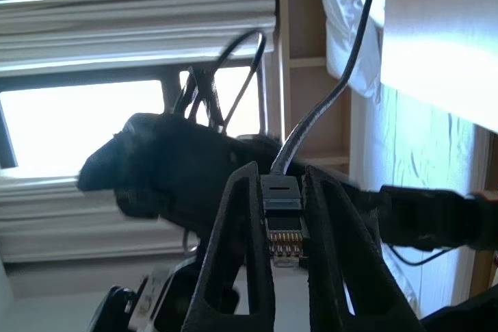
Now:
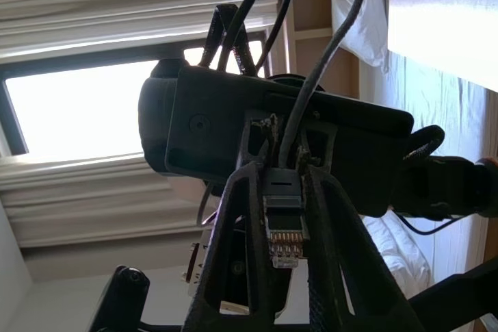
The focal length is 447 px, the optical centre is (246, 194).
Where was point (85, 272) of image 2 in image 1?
[70, 289]
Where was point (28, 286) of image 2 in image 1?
[9, 302]
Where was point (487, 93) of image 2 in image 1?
[476, 129]
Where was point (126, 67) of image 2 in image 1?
[122, 85]
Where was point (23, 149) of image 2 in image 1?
[13, 163]
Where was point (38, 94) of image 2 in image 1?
[33, 109]
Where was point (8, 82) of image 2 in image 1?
[2, 95]
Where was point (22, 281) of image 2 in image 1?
[3, 297]
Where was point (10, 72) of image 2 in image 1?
[5, 85]
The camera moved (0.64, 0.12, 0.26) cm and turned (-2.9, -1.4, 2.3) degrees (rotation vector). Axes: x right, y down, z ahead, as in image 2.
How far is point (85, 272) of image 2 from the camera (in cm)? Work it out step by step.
Match in image 1: (70, 289)
Lens distortion: small
Corrected for the turn = (70, 289) rotated by (2.9, 1.4, -2.3) degrees = (88, 271)
Disparity in x = 88 - 85 = 3 px, too small to triangulate
Estimated depth: about 277.3 cm
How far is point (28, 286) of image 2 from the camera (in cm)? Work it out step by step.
Match in image 1: (9, 302)
Lens distortion: small
Corrected for the turn = (9, 302) rotated by (2.9, 1.4, -2.3) degrees = (29, 286)
Disparity in x = 29 - 28 = 1 px, too small to triangulate
Estimated depth: about 264.1 cm
